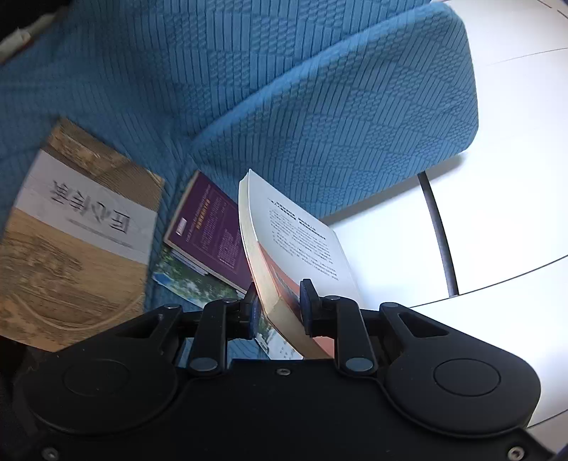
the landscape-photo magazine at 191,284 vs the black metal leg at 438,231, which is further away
black metal leg

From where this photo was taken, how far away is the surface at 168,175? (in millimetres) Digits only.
387

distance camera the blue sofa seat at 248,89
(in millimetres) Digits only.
386

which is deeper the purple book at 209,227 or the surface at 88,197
purple book at 209,227

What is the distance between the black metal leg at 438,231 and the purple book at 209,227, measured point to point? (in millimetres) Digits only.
513

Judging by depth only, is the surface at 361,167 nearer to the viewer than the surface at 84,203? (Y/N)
N.

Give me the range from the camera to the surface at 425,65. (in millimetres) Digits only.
331

